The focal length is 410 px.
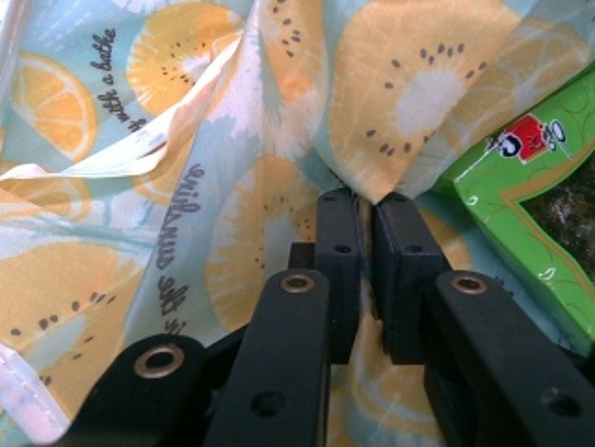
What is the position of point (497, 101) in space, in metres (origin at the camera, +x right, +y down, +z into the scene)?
(0.051, -0.031, 0.098)

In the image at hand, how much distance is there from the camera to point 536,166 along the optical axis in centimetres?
10.0

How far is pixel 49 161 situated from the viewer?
0.116m

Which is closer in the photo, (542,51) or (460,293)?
(460,293)

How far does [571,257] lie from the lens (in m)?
0.090

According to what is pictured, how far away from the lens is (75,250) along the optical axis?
0.086 meters

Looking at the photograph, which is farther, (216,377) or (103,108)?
(103,108)

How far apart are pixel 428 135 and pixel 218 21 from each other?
7.9cm

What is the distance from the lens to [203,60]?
0.125m

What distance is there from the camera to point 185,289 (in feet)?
0.249

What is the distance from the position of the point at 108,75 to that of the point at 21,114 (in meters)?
0.026

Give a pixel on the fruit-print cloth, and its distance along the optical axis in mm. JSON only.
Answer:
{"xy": [220, 140], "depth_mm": 78}

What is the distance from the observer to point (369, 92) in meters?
0.079

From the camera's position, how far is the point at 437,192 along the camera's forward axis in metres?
0.098

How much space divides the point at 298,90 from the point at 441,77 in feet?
0.097

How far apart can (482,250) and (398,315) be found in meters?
0.037

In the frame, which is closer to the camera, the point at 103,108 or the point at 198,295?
the point at 198,295

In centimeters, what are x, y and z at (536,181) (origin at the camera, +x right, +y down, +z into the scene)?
(6.2, -1.1, 9.9)
